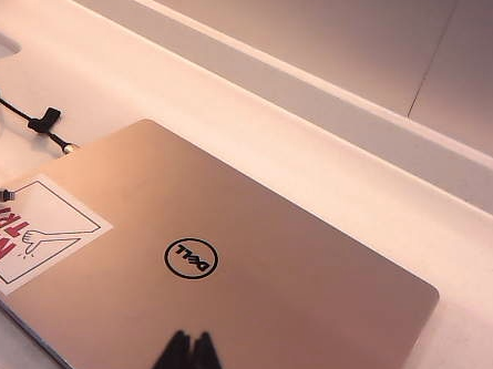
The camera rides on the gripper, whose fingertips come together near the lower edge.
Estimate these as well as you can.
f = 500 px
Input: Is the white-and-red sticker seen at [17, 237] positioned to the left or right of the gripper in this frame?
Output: Pretty sure it's left.
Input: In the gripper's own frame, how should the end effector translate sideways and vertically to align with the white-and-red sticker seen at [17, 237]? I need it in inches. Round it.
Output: The gripper should go 6 in to the left and 6 in down.
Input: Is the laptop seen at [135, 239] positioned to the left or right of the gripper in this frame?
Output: Pretty sure it's left.
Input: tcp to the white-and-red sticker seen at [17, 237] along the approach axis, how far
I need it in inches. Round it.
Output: 9 in.
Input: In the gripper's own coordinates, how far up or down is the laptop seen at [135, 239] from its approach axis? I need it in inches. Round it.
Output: For the arm to point straight at the laptop seen at [135, 239], its up/down shift in gripper coordinates is 7 in down.
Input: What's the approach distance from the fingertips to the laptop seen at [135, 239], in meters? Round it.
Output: About 0.23 m.
